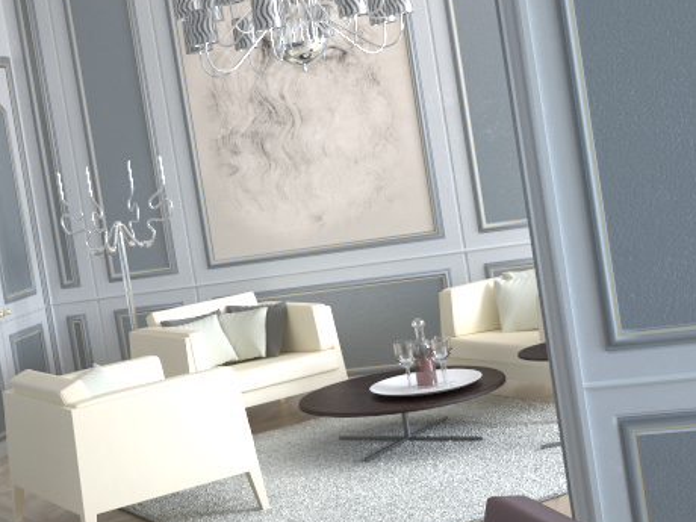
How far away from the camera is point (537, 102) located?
10.4 ft

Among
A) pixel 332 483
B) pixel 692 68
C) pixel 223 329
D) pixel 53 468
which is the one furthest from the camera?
pixel 223 329

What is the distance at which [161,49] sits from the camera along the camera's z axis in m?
7.16

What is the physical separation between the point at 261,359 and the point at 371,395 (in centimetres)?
104

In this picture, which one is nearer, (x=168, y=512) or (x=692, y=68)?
(x=692, y=68)

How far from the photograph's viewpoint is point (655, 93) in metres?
3.13

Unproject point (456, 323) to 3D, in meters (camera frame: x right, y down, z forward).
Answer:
(0.49, 0.29, 6.31)

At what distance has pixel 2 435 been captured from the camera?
6.73 m

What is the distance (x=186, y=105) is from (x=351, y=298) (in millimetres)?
1362

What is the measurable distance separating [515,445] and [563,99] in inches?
100

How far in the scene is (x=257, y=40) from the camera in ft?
18.0

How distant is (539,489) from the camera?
479cm

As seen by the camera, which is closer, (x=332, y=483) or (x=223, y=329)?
(x=332, y=483)

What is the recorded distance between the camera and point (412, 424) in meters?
6.09

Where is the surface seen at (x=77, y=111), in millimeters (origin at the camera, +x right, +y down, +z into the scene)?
(-1491, -829, 7299)

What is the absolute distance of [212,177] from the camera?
7.18m

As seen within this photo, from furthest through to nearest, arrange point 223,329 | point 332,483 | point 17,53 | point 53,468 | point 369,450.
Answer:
1. point 17,53
2. point 223,329
3. point 369,450
4. point 332,483
5. point 53,468

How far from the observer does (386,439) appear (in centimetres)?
587

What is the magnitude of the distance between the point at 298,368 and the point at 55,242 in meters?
1.86

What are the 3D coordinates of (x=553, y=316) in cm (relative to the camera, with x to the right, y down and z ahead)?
(48, 13, 325)

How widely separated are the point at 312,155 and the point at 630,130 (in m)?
4.00

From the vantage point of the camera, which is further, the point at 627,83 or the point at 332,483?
the point at 332,483

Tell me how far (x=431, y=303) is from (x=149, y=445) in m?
2.55
